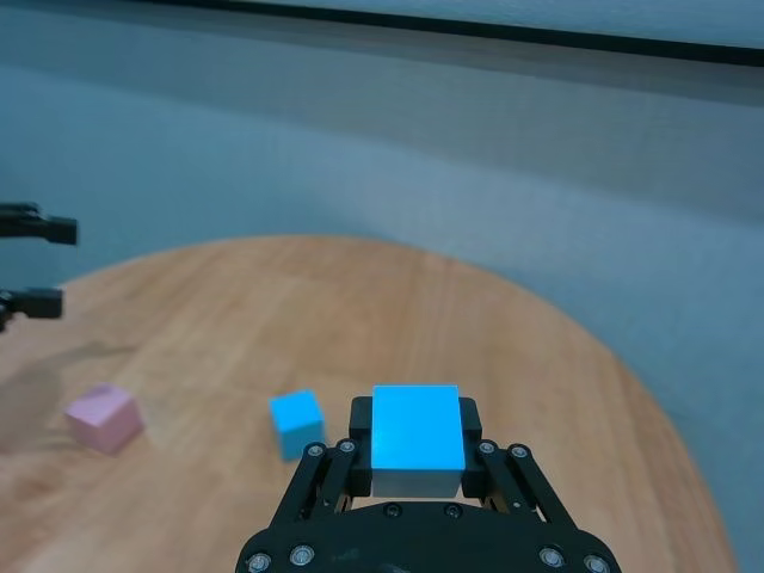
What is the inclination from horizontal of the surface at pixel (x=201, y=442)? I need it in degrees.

0

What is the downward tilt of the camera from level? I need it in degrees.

33

